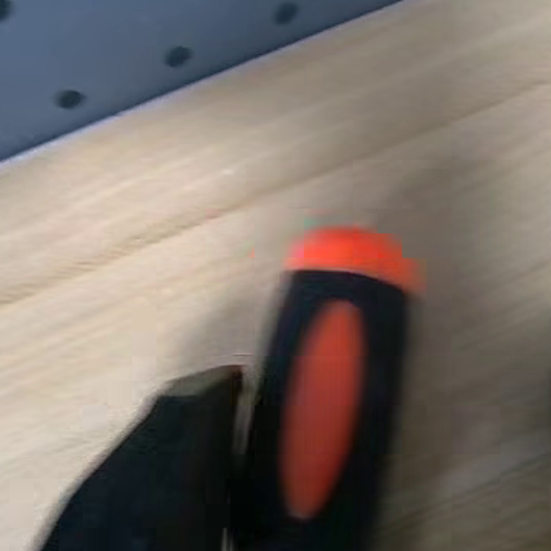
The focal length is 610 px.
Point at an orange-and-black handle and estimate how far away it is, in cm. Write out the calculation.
Location: (307, 491)
Edges: (252, 420), (387, 450)
Size in the image = sqrt((387 - 252)^2 + (450 - 420)^2) = 138 px
True size ≈ 2.2 cm
Distance = focal length * true size / size in the image = 610 * 2.2 / 138 = 9.7 cm
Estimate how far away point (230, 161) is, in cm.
13.2
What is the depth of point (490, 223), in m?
0.122
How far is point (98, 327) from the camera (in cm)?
12.3
